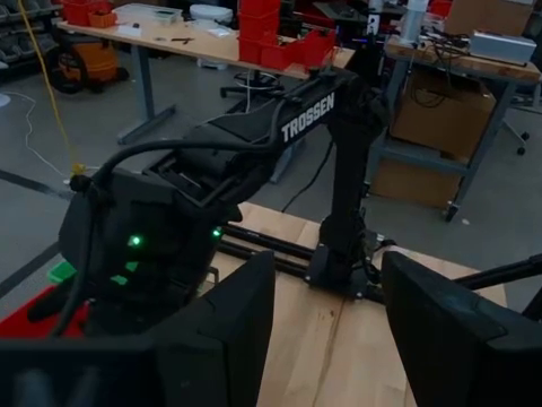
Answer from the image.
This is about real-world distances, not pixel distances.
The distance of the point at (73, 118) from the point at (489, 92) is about 3.13 m.
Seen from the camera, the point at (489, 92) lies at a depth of 2.23 m.
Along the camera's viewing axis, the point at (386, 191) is 2.54 m out.
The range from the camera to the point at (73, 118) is 3.11 m.
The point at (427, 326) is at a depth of 0.08 m.
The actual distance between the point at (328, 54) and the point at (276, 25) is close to 0.37 m.
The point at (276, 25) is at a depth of 2.10 m.
